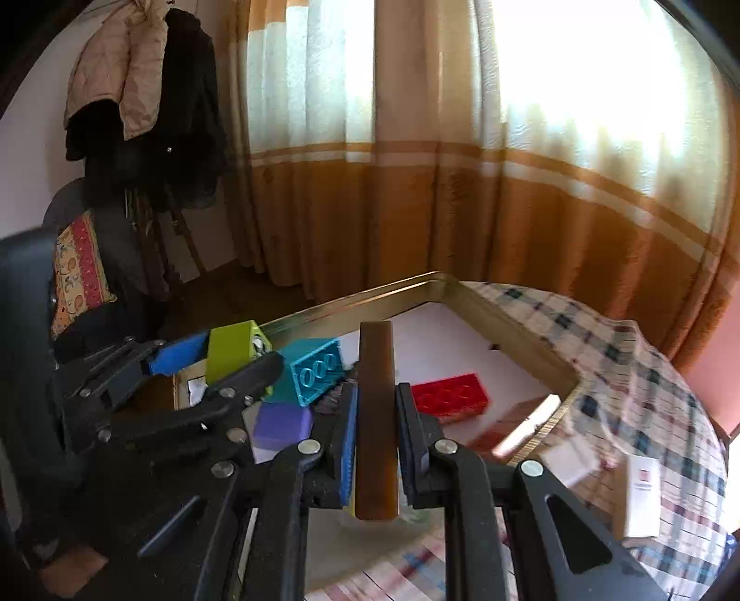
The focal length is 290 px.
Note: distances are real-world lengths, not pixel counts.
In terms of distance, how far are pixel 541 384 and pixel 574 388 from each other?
1.67 inches

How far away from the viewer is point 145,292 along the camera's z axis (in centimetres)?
93.2

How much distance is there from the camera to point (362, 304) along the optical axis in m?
0.27

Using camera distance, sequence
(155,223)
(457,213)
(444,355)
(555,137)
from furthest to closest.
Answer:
(155,223) → (457,213) → (555,137) → (444,355)

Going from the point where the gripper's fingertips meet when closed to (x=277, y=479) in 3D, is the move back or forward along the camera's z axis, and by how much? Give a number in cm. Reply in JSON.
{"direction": "back", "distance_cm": 6.8}

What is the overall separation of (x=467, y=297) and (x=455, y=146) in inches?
19.28

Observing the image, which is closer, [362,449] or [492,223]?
[362,449]

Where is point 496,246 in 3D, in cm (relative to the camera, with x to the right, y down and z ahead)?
(28.8, -16.9, 60.7)

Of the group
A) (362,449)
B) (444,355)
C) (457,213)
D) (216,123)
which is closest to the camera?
(362,449)

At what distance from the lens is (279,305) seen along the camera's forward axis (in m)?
1.33

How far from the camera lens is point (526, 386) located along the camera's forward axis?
22.6cm

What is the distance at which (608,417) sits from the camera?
0.20 meters

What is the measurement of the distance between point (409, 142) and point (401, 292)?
475 mm

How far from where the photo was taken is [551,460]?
15.9 cm

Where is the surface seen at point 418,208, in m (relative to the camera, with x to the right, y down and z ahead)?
(0.114, -0.278, 0.674)

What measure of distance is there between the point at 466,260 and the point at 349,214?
0.40 meters

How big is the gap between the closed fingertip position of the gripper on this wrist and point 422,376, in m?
0.12

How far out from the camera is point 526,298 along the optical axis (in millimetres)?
345

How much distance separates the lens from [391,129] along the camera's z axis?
1.799 ft

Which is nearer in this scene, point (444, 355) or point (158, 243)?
point (444, 355)

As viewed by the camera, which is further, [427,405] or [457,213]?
[457,213]

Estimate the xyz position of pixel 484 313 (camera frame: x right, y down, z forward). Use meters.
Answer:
(0.111, -0.005, 0.271)

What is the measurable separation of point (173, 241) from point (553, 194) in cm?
161.7

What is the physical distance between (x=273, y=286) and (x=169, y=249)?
63.6 centimetres

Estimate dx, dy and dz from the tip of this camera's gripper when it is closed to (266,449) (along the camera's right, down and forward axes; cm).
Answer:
(-7.8, 5.8, 5.1)

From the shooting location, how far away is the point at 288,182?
1.04 metres

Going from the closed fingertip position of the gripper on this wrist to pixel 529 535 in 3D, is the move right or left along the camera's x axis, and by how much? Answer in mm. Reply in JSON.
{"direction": "right", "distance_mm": 35}
